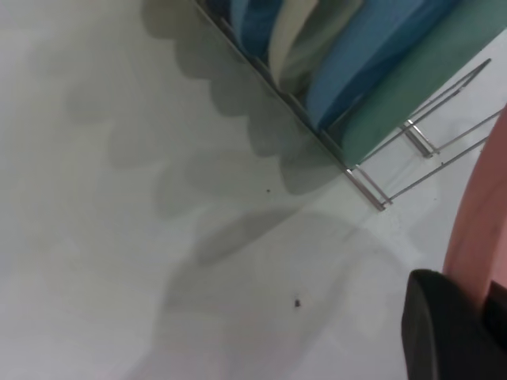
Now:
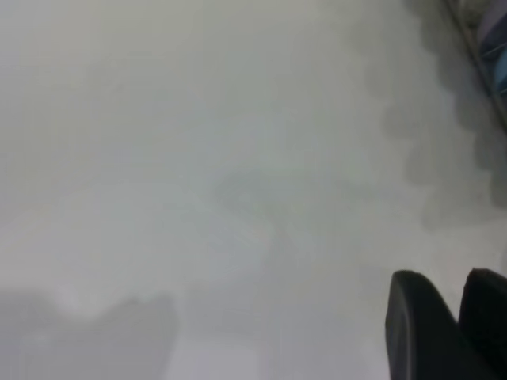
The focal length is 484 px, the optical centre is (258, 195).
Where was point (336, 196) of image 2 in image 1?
[62, 265]
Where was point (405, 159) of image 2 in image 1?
[150, 180]
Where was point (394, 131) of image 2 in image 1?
[125, 153]
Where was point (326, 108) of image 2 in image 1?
[19, 163]
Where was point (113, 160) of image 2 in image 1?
out of view
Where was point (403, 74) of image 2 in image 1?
[120, 82]
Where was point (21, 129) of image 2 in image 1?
out of view
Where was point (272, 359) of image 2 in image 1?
out of view
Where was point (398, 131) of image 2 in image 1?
[130, 151]
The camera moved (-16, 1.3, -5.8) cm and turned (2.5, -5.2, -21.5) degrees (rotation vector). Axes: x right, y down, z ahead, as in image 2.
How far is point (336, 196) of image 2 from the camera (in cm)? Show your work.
Match in image 1: (62, 265)
Lens distortion: small
Corrected for the turn = (62, 265) rotated by (-2.5, 5.2, 21.5) degrees = (95, 217)
Parallax in x = 95 - 336 = -241 px
Pixels from centre = 95 - 258 = -163 px
Depth = (focal length * move right - pixels from centre * move ahead) / parallax = (484 * (-16) - (-163) * (-5.8)) / (-241) = (-7744 - 945.4) / (-241) = -8689.4 / (-241) = 36.1 cm
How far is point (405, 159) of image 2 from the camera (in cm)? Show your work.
Match in image 1: (150, 180)
Lens distortion: small
Corrected for the turn = (150, 180) rotated by (-2.5, 5.2, 21.5) degrees = (203, 171)
Parallax in x = 203 - 405 = -202 px
Pixels from centre = 203 - 258 = -55 px
Depth = (focal length * move right - pixels from centre * move ahead) / parallax = (484 * (-16) - (-55) * (-5.8)) / (-202) = (-7744 - 319) / (-202) = -8063 / (-202) = 39.9 cm
